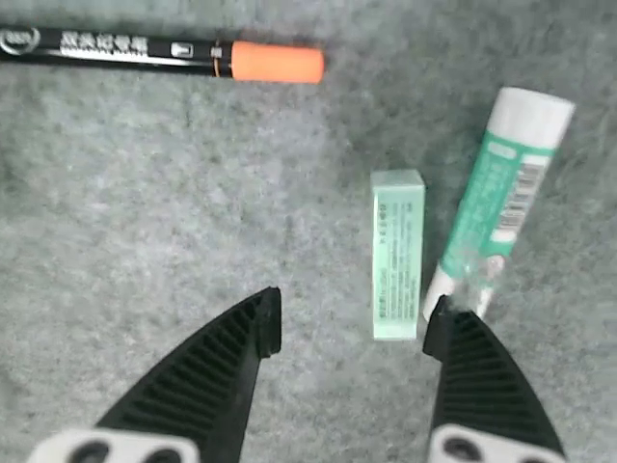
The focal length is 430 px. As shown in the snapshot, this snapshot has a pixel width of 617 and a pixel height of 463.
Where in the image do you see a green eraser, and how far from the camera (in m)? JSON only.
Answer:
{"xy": [397, 253], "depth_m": 0.147}

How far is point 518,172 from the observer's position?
131 mm

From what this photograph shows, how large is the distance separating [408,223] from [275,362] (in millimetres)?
88

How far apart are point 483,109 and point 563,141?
31 millimetres

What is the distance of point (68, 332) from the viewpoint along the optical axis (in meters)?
0.181

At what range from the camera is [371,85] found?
0.471 ft

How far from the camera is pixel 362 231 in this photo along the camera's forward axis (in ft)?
0.536

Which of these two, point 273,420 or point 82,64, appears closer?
point 82,64

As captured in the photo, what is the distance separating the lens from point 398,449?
0.677ft

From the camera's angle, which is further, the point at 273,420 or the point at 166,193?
the point at 273,420

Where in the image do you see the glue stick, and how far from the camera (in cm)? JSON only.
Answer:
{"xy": [496, 192], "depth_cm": 13.5}

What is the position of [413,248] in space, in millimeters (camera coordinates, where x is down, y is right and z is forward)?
(5, 32, 146)

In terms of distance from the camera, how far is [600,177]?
156 mm

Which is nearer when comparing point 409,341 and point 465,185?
point 465,185

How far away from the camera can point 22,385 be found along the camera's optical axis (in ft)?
0.631

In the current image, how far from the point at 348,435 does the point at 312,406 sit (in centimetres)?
2.4

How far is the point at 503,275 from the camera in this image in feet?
0.558

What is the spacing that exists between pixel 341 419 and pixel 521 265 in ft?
0.340

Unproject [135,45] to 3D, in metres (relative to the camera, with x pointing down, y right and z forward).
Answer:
(-0.057, -0.056, 0.133)
